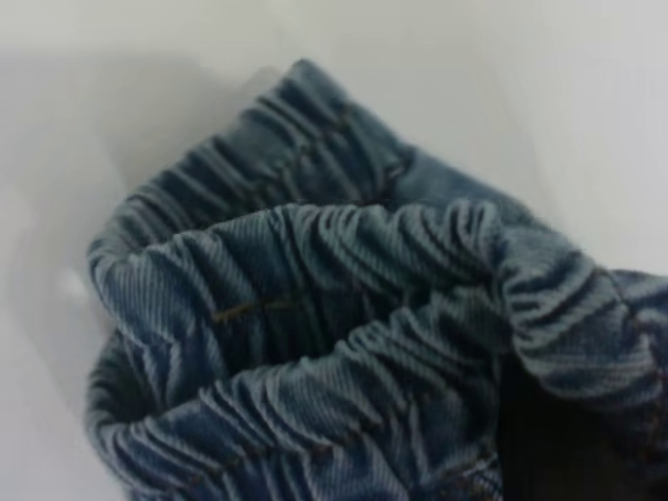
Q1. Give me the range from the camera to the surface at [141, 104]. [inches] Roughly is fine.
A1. 7

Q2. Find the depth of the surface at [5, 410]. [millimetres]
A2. 164

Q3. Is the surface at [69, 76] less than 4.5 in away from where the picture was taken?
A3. nope

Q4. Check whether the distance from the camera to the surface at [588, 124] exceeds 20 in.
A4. nope

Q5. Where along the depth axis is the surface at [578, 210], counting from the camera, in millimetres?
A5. 258

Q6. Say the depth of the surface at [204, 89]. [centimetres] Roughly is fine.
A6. 18

